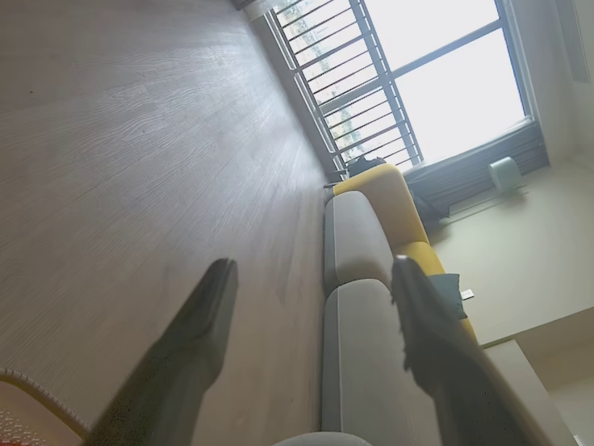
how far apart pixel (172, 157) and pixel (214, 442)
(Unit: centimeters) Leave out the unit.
74.7
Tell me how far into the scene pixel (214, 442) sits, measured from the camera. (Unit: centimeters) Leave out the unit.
85.8
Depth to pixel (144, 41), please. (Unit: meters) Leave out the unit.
1.281
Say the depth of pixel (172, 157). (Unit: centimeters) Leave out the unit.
116.1
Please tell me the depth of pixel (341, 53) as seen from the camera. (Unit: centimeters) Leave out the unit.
324.6
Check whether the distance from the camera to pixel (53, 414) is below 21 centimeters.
no
